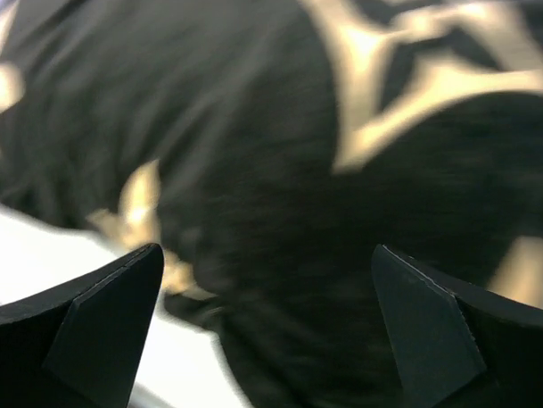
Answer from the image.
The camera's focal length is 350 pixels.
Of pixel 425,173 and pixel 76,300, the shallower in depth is pixel 76,300.
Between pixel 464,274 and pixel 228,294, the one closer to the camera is pixel 464,274.
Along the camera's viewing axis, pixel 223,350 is 10 inches out.
